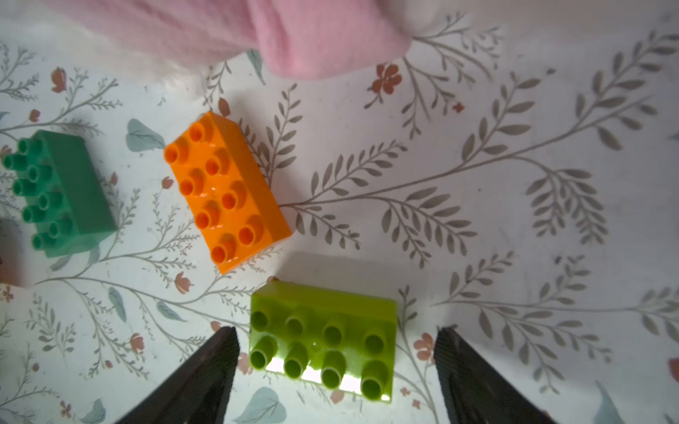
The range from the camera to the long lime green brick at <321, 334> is 9.8 centimeters.
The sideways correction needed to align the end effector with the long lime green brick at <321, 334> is 0.7 centimeters to the left.
